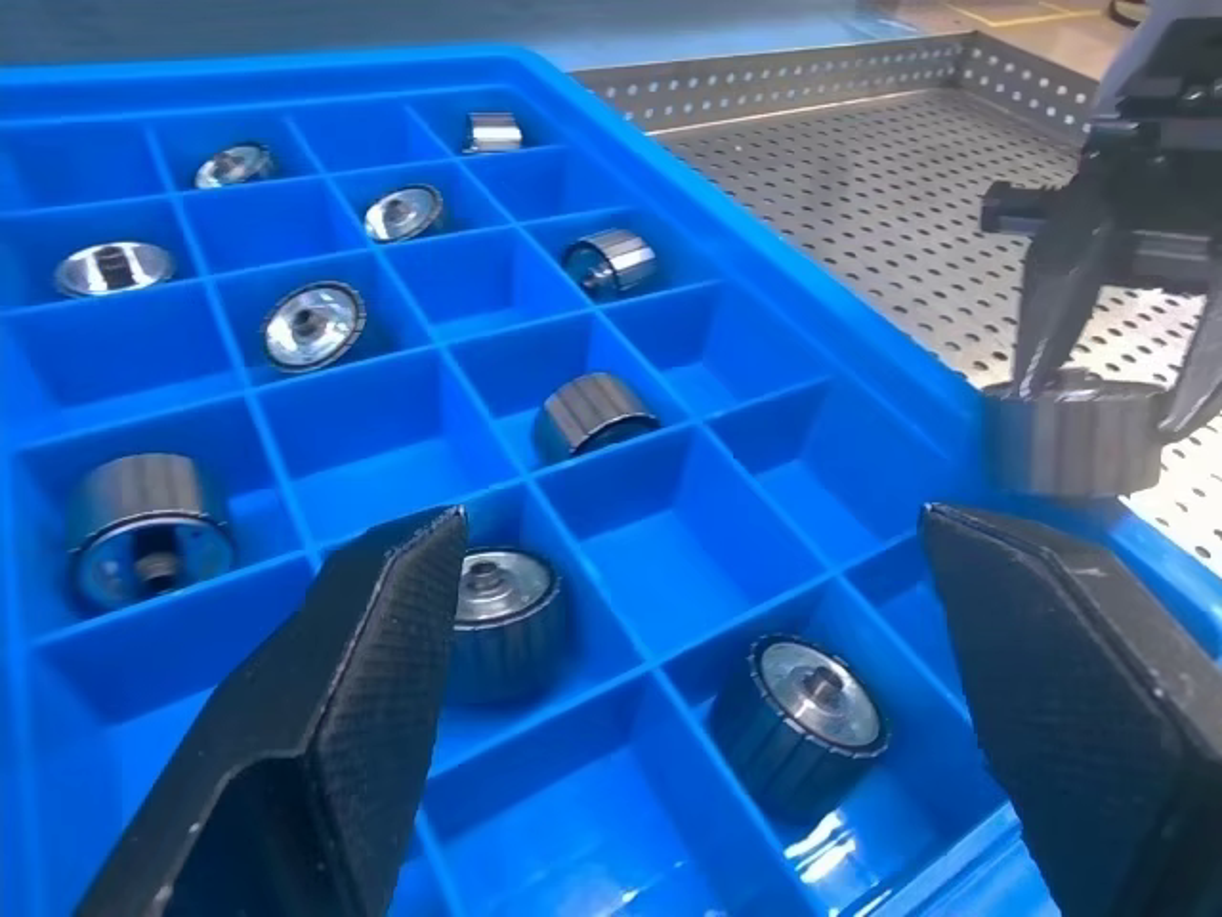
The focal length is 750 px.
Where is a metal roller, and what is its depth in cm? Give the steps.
Location: (799, 730)
Edges: (732, 672), (854, 782)
Apparent size = √((854 − 732)² + (782 − 672)²) = 164 px
Physical size ≈ 3.5 cm
Distance from the camera = focal length × physical size / apparent size = 750 × 3.5 / 164 = 16.0 cm
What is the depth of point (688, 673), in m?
0.176
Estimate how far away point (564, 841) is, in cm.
16.6
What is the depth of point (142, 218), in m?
0.249
